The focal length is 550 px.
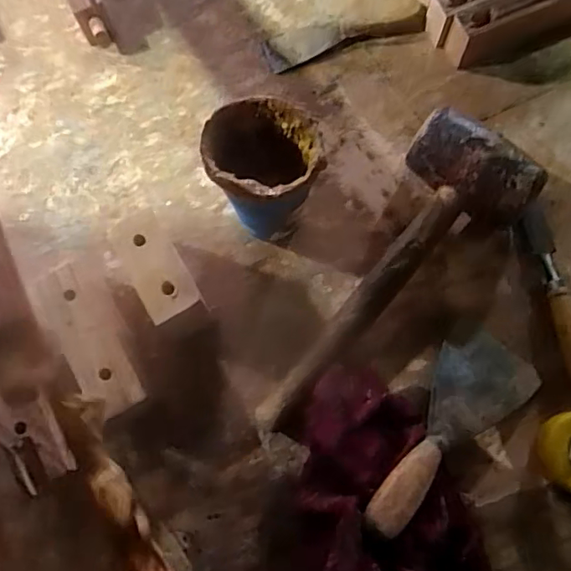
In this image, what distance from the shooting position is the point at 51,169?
0.534 meters

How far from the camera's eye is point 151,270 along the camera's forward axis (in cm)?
42.7

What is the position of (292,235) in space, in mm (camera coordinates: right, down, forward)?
(7, -46, 505)

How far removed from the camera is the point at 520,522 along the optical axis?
44.2cm

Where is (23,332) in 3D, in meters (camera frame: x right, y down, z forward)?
(-0.100, 0.018, 0.211)

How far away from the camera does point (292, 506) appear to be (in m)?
0.391

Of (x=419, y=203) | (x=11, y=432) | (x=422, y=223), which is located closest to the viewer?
(x=11, y=432)

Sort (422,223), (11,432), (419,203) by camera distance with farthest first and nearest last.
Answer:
1. (419,203)
2. (422,223)
3. (11,432)

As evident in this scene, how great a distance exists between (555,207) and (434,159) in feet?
0.462

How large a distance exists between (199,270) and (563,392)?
33.0 cm

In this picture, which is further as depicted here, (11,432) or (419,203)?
(419,203)

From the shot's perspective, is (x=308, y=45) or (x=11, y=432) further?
(x=308, y=45)

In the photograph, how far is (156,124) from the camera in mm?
545

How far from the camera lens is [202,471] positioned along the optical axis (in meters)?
0.455

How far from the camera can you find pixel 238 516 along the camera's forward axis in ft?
1.468

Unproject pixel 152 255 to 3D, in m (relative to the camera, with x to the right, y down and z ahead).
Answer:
(-0.104, -0.023, 0.430)

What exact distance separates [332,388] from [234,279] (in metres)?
0.144

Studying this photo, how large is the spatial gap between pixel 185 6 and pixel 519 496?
570 millimetres

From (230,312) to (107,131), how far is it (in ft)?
0.727

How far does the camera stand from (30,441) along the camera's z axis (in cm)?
41.5

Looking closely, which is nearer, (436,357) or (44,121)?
(436,357)

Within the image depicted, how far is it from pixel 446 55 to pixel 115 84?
33.4 centimetres

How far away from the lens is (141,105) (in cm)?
55.0
